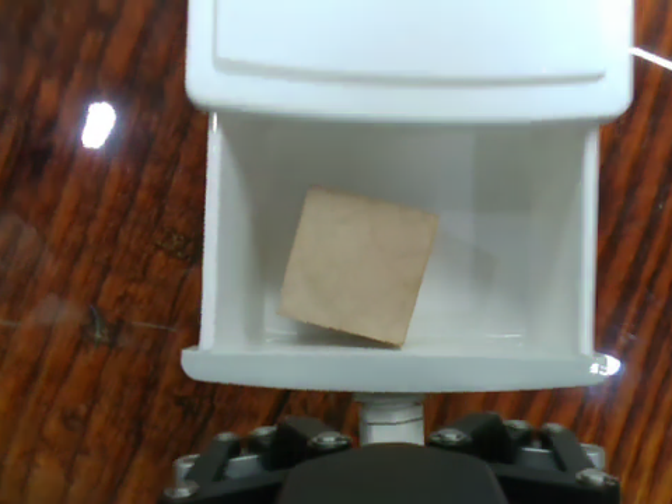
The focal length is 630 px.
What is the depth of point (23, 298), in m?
0.423
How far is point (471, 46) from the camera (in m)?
0.232
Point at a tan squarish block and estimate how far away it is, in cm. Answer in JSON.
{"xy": [363, 244], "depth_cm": 26.5}
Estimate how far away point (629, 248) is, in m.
0.433
